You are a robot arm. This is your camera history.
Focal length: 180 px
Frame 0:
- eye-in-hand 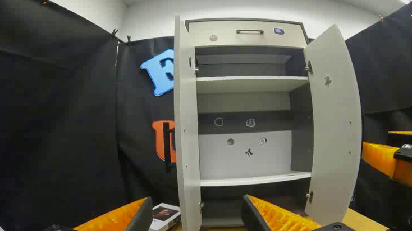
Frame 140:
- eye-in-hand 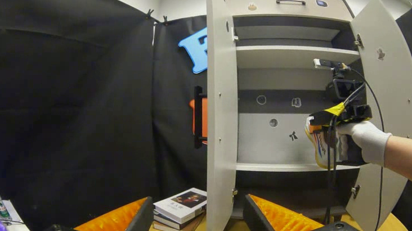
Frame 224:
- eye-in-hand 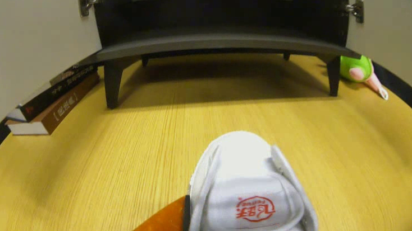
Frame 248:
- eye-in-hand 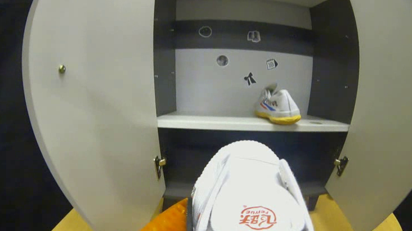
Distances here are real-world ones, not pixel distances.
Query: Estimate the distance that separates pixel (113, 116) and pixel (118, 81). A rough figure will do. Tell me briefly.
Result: I'd say 0.06 meters.
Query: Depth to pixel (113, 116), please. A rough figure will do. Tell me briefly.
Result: I'd say 0.22 meters.
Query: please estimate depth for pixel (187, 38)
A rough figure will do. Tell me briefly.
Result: 0.53 meters.
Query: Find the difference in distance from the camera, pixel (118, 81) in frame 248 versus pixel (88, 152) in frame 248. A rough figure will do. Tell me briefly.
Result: Depth difference is 0.06 meters.
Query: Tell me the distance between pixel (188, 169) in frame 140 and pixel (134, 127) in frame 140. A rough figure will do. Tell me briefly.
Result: 0.41 meters or so.
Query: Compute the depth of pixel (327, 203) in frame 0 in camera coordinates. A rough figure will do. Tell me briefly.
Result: The depth is 0.43 meters.
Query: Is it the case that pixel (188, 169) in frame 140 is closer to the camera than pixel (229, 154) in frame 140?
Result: nope
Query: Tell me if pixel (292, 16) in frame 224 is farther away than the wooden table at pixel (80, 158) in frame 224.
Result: yep
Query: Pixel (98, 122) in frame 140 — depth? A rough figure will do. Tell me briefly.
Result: About 0.69 meters.
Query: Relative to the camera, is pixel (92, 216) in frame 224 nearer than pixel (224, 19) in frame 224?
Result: yep
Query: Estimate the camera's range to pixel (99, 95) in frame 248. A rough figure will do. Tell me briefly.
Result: It's 0.19 meters away.
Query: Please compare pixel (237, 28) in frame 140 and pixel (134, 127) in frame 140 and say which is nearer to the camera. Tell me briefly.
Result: Pixel (237, 28) in frame 140 is nearer the lens.
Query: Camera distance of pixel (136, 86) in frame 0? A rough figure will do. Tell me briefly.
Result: Around 1.09 meters.
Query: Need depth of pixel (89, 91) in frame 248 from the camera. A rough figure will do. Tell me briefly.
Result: Looks like 0.17 meters.
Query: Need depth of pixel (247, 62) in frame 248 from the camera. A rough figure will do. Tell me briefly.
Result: Estimated at 0.55 meters.
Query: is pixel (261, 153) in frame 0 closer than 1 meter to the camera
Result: yep
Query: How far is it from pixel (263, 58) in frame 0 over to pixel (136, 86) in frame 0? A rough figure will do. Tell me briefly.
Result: It comes to 0.79 meters.
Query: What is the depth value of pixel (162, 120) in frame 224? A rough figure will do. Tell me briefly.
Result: It's roughly 0.28 meters from the lens.
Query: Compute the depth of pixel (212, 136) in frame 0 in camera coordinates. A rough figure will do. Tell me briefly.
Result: Maybe 0.84 meters.
